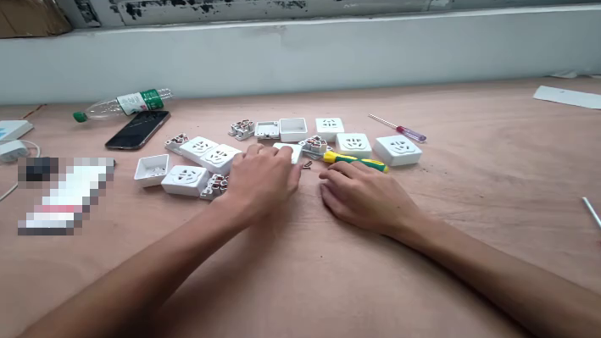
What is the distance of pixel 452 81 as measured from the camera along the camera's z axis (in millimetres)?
698

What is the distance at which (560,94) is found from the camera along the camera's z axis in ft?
2.14

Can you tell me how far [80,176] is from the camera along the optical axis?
0.39 metres

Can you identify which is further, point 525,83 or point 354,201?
point 525,83

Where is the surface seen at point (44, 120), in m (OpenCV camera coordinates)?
(-0.639, -0.153, 0.555)

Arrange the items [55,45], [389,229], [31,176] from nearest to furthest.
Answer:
[389,229], [31,176], [55,45]

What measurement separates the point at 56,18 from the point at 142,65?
0.23 metres

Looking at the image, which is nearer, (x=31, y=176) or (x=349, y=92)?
(x=31, y=176)

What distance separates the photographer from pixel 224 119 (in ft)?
1.81

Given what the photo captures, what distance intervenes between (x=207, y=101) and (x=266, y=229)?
453mm

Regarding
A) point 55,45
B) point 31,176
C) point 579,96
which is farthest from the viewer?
point 579,96

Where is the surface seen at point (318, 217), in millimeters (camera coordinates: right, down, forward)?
(20, 80, 388)

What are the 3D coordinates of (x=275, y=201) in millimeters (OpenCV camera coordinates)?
(-30, 45, 311)

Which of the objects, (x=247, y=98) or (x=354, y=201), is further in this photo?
(x=247, y=98)

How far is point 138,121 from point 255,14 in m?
0.44

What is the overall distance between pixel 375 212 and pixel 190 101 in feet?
1.78

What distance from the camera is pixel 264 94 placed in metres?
0.65

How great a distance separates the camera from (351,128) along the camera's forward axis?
53.1cm

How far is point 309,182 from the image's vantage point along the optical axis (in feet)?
1.41

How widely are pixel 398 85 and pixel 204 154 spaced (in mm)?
544

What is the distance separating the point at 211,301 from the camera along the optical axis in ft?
1.00

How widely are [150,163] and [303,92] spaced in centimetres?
42.9

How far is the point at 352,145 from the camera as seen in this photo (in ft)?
1.48
